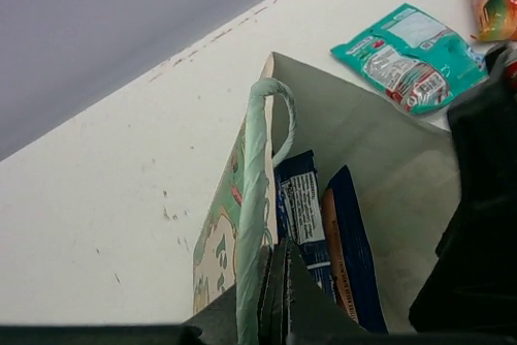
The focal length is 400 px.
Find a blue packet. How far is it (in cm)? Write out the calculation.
Location: (356, 250)
Endpoints: (343, 255), (369, 248)
Size in the image = √((369 - 343)² + (255 - 248)²) = 27 px
True size ≈ 1.8 cm
Depth = focal length · true size / size in the image = 400 · 1.8 / 27 = 26.7 cm
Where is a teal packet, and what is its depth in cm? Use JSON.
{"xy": [413, 58], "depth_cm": 49.6}
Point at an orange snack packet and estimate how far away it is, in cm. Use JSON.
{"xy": [503, 14], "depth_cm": 49.8}
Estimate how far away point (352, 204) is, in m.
0.269
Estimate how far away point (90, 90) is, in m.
0.608
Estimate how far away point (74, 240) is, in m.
0.507
